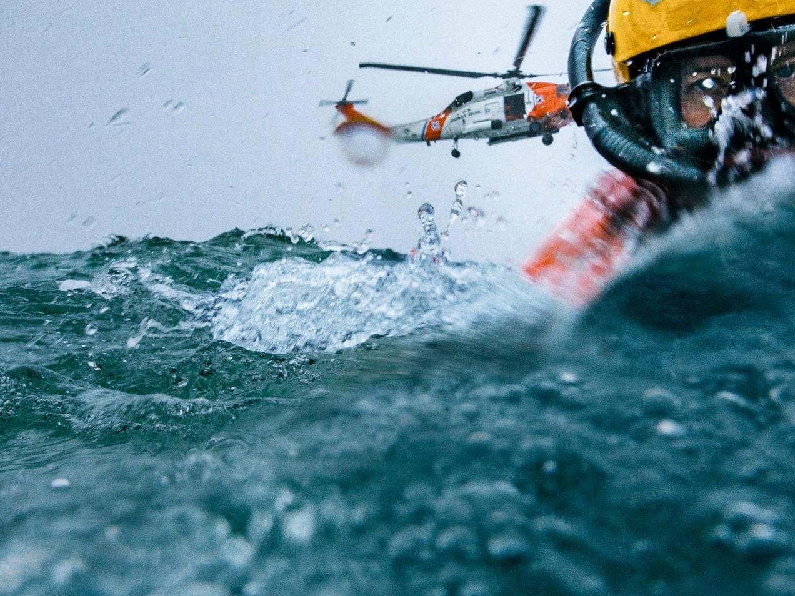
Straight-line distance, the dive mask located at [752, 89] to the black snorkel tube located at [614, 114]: four inches.
